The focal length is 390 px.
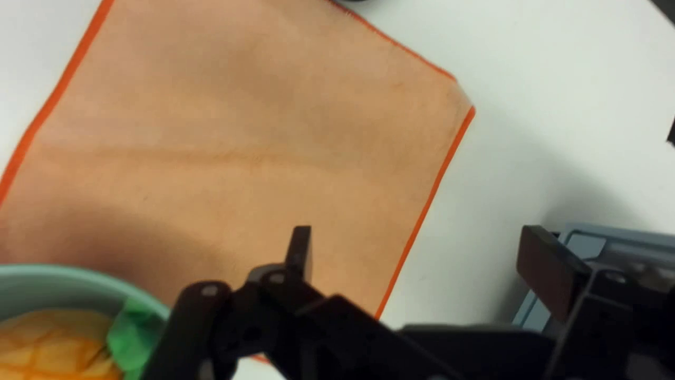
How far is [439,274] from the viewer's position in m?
0.340

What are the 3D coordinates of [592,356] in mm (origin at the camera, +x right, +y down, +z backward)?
(50, 32, -76)

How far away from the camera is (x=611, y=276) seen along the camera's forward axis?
0.116m

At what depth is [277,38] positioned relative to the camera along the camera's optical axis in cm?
28.2

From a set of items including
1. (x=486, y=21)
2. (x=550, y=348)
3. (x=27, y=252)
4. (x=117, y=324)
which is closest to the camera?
(x=550, y=348)

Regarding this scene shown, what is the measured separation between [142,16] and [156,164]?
0.318ft

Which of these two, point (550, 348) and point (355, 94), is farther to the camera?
point (355, 94)

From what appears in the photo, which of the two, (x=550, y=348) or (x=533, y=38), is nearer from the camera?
(x=550, y=348)

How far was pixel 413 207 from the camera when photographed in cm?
32.7

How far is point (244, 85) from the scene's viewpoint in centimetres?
27.5

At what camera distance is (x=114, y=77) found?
0.251 m

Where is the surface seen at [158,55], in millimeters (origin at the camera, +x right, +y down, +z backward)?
(-120, -90, -257)

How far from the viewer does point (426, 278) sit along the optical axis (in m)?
0.336

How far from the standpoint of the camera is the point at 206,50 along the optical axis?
266 millimetres

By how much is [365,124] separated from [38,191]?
8.87 inches

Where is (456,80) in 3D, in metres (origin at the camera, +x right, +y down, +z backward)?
(0.100, -0.096, -0.334)

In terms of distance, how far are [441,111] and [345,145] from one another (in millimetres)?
92

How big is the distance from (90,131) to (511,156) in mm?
336

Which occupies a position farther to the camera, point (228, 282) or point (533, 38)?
point (533, 38)

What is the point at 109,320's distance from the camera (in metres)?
0.228

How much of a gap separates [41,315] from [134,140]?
0.115m

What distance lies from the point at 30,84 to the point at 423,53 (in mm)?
277

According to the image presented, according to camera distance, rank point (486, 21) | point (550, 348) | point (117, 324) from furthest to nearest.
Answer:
point (486, 21) > point (117, 324) > point (550, 348)
